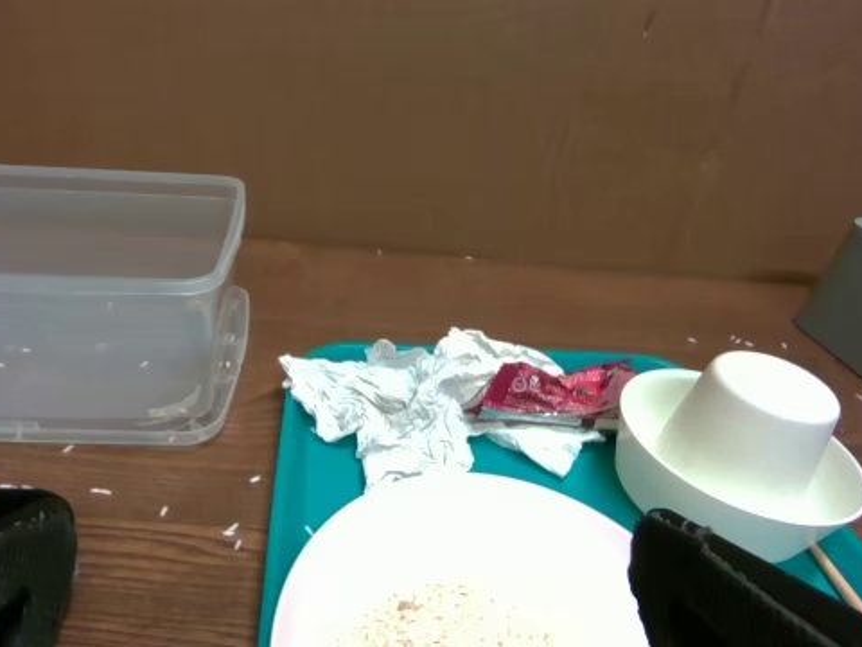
[request] Distance the end effector must still advance to draw even with the teal tray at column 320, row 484? Round it. Reply in plain English.
[reply] Looking down the gripper's axis, the fingertips are behind the teal tray by 18 cm.
[request] You're looking through the wrist camera. How would you move to aim straight at the wooden stick? Round it. Reply in plain English.
[reply] The gripper is lined up with the wooden stick once it moves 24 cm to the right and 17 cm down.
[request] Which way is the teal tray, left or right of the gripper jaws? Reply in plain English.
[reply] To reach the teal tray, the hand has to go left.
[request] Which way should I jog the tool to line it up with the red wrapper, left or right? Reply in plain English.
[reply] With the gripper as reference, the red wrapper sits to the right.
